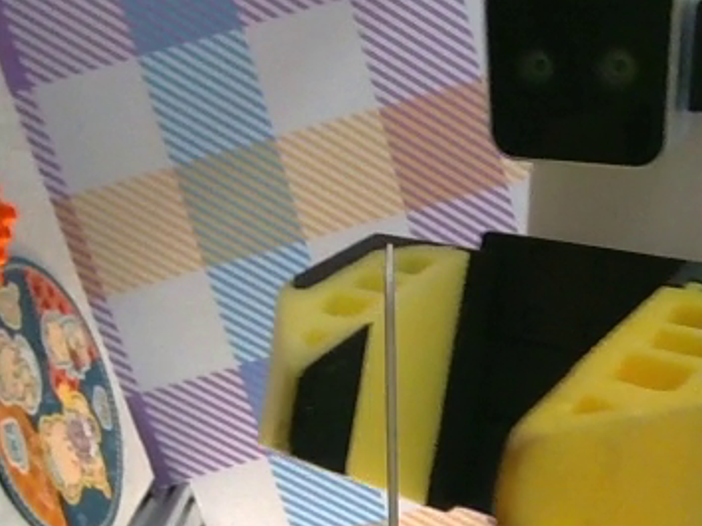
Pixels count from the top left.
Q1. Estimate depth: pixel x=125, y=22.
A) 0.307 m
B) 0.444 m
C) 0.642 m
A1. C)

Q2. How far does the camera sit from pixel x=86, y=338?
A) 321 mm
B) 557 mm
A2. B)

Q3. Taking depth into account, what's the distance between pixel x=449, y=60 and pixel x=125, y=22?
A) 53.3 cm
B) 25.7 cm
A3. B)

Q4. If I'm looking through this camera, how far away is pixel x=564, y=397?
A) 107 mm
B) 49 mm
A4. A)

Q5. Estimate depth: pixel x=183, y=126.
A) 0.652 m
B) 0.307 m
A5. A)

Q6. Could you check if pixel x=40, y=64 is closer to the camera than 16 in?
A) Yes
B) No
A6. B)

